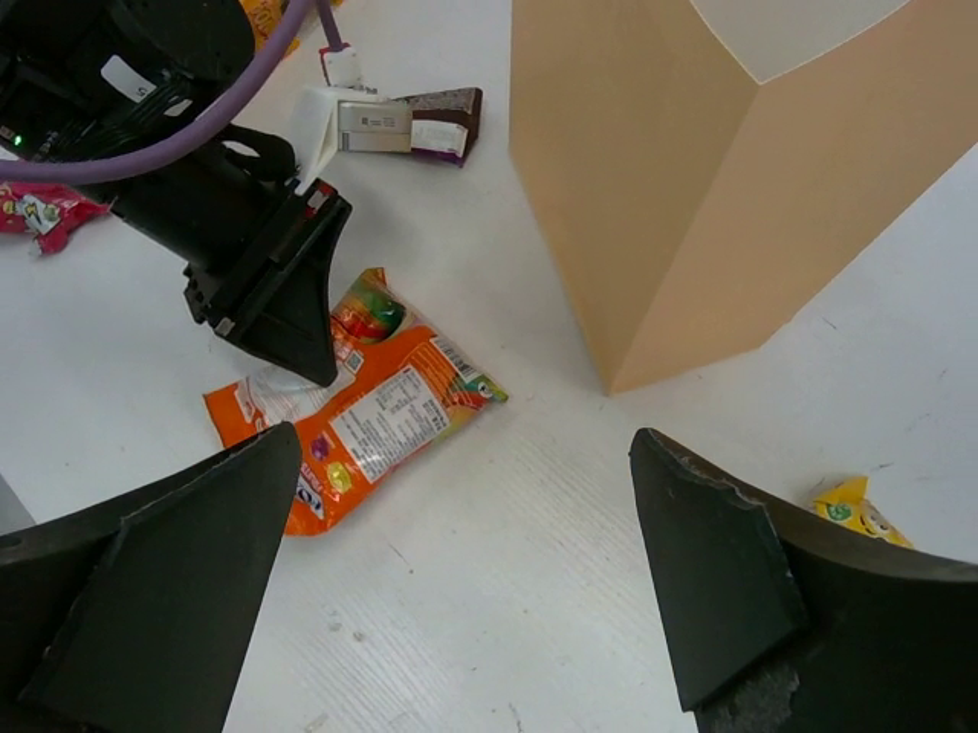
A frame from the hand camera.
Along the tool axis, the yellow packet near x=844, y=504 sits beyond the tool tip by 7.3 cm.
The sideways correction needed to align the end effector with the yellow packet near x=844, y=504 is 20.4 cm right.
